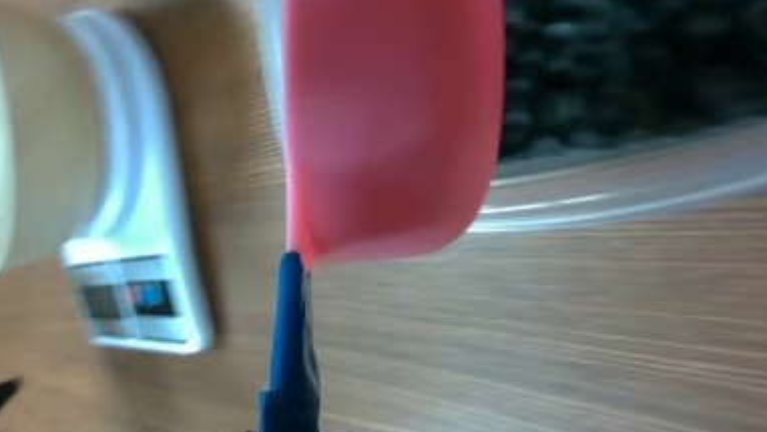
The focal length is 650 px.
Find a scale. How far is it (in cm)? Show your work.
Position in the image: (127, 260)
Opposite edges: (83, 11), (148, 350)
Size in pixels = √((148 - 83)² + (350 - 11)²) = 345 px
True size ≈ 21.6 cm
Depth = focal length · true size / size in pixels = 650 · 21.6 / 345 = 40.7 cm
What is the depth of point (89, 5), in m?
0.451
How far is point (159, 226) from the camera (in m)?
0.377
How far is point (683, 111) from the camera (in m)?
0.156
